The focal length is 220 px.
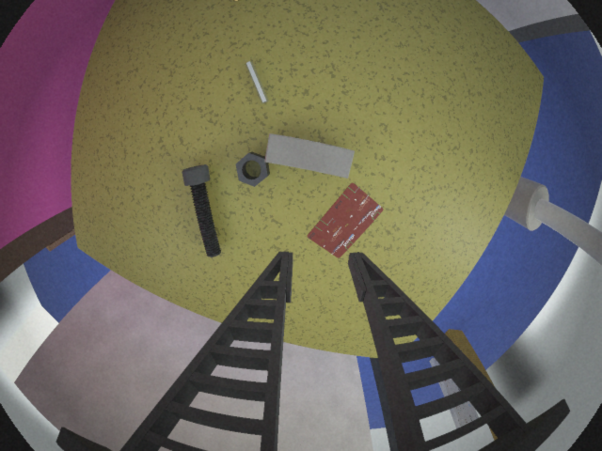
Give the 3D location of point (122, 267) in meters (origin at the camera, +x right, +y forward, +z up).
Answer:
(-0.322, 0.295, -0.076)

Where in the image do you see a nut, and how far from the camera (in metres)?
(245, 175), 0.226 metres

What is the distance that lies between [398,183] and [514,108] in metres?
0.257

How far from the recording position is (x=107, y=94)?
0.182 meters

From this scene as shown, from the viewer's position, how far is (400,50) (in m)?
0.174

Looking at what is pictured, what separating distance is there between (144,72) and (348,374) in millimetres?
740

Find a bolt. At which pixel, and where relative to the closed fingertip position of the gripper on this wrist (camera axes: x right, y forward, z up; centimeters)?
(202, 207), offset (-12.0, 13.2, 3.5)

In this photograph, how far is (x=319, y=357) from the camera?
50.4 cm

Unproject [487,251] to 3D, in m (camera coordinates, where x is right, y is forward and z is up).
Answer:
(1.506, 1.290, -0.209)

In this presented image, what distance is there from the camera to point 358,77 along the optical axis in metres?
0.192

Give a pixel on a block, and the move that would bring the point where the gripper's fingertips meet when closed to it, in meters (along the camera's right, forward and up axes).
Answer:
[308,155], offset (-0.001, 0.101, 0.080)

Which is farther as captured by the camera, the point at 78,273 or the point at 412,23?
the point at 78,273

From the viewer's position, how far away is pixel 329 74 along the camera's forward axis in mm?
192

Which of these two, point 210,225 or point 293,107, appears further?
point 210,225

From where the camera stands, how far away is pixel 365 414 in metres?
0.366

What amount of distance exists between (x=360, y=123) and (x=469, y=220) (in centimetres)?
21.7

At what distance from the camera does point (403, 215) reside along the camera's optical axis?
254 mm

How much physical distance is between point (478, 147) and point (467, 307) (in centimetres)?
208.4

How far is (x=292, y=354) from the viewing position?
19.11 inches

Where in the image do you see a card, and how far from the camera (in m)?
(345, 221), 0.257 m

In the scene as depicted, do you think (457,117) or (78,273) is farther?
(78,273)
